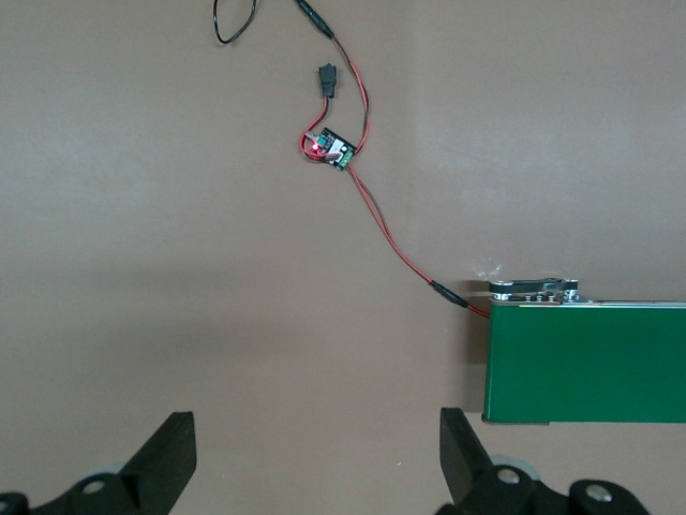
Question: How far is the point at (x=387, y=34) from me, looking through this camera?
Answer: about 20.5 inches

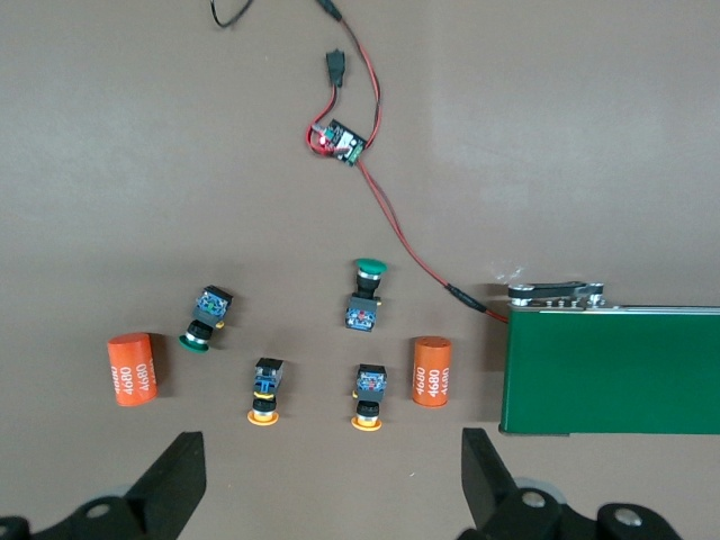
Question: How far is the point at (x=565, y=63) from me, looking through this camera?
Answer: about 20.0 inches

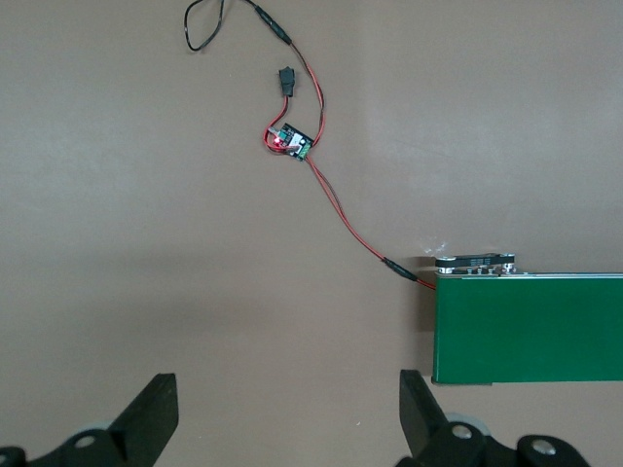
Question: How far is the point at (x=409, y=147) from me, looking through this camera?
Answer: about 21.7 inches

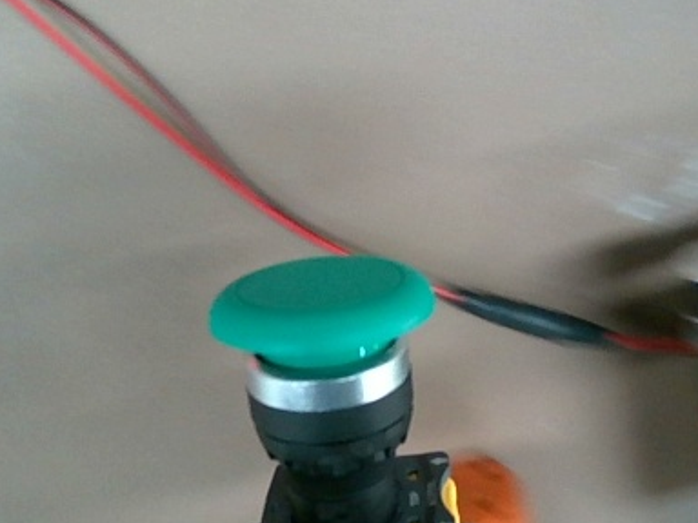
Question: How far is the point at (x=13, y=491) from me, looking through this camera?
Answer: about 10.6 inches

